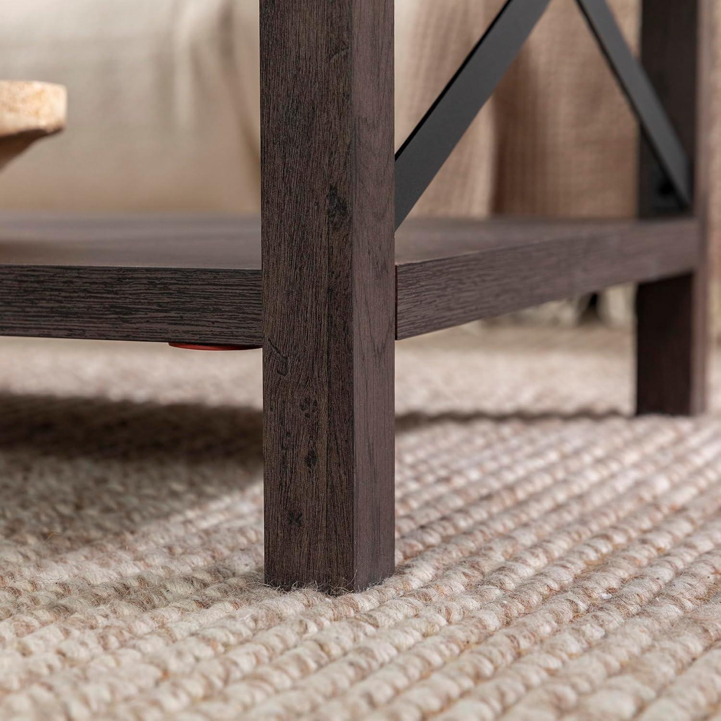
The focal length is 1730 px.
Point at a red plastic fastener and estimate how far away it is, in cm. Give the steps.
Position in the image: (212, 347)
Endpoints: (168, 344), (261, 347)
Span in pixels = sqrt((261 - 168)**2 + (347 - 344)**2) = 93 px
Actual span ~ 4.2 cm
Depth = focal length * actual span / span in pixels = 1730 * 4.2 / 93 = 78.1 cm
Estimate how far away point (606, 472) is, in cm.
101.6
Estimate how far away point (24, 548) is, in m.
0.837
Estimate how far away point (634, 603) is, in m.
0.766
